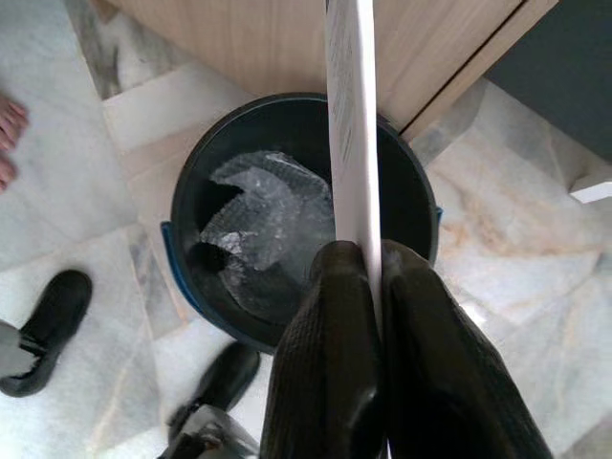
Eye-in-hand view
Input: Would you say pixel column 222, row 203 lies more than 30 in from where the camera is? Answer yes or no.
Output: no
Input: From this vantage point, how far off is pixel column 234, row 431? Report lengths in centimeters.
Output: approx. 39.0 cm
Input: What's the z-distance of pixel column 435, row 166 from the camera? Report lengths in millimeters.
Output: approx. 748 mm
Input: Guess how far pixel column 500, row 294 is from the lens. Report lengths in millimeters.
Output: approx. 733 mm
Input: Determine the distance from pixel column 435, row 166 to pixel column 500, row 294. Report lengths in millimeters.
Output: approx. 273 mm
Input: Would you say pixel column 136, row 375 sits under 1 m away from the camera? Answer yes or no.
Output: yes
